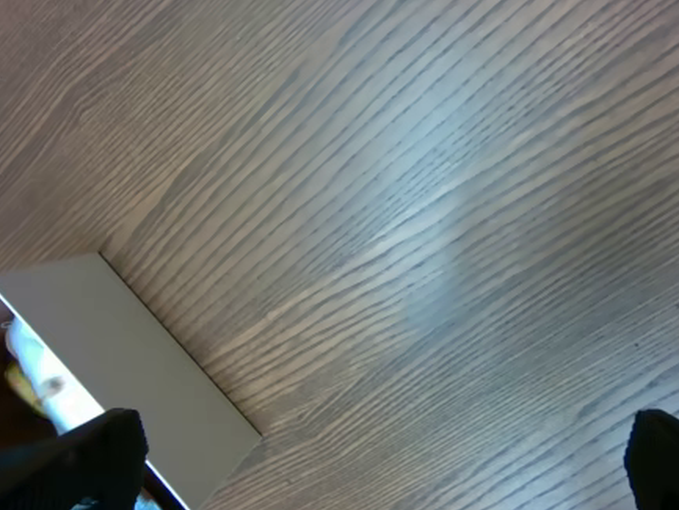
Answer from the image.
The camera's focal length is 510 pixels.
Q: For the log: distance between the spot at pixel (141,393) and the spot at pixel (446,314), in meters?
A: Approximately 0.202 m.
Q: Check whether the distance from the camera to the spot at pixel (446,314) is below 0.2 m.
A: No
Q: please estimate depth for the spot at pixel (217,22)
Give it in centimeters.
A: Estimated at 34.6 cm.
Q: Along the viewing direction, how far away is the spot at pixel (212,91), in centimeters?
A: I'd say 35.5 cm.
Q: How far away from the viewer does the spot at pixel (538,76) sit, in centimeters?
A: The depth is 28.9 cm.
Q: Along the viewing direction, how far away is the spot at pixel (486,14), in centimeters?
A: Looks like 29.3 cm.
